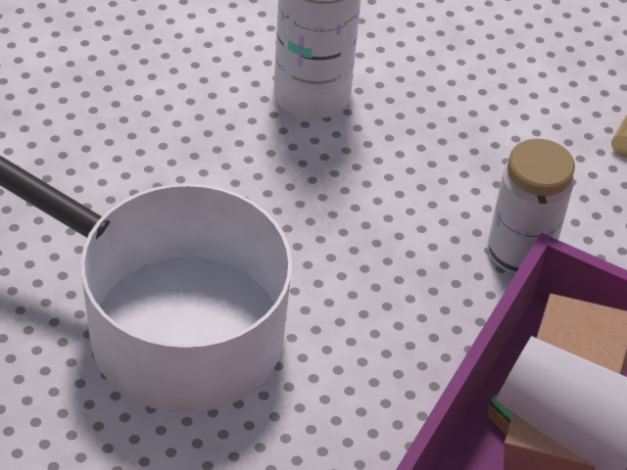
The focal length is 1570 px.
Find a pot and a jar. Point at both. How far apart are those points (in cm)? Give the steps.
Pot: pixel (176, 289), depth ~ 136.8 cm
Jar: pixel (530, 200), depth ~ 132.4 cm
Offset across the image ~ 31.1 cm
Depth offset = 136.8 - 132.4 = 4.4 cm
Total distance = sqrt(offset across the image**2 + depth offset**2) = sqrt(31.1**2 + 4.4**2) = 31.4 cm
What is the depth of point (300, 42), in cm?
144.3
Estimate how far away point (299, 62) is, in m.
1.46
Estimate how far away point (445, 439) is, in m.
1.27
